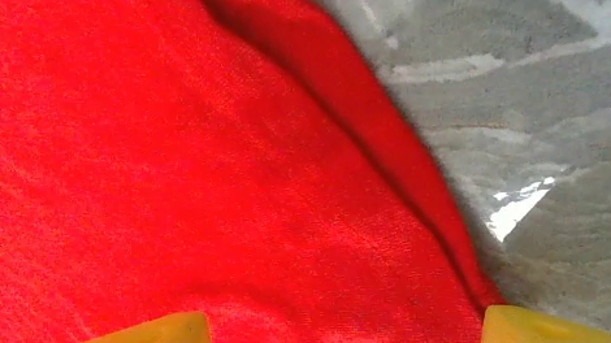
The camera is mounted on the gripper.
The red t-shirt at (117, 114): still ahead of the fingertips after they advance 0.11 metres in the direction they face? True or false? False
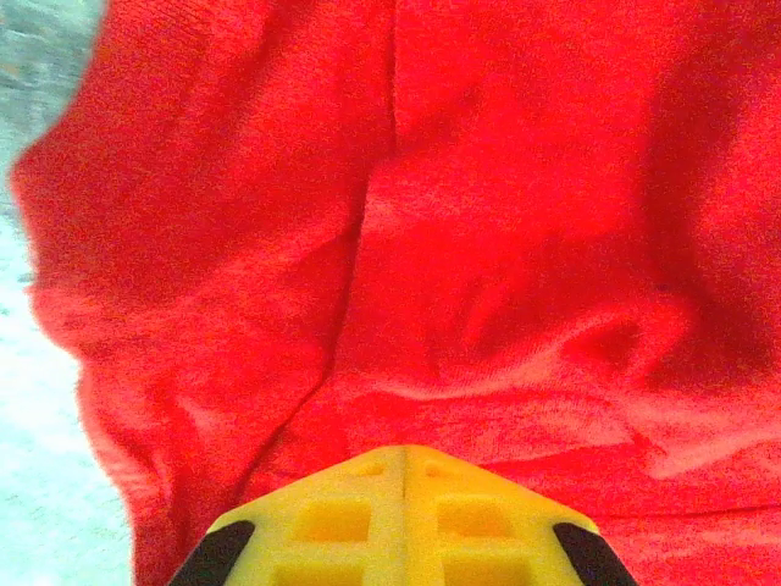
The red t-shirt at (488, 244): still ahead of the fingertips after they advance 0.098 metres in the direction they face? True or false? False
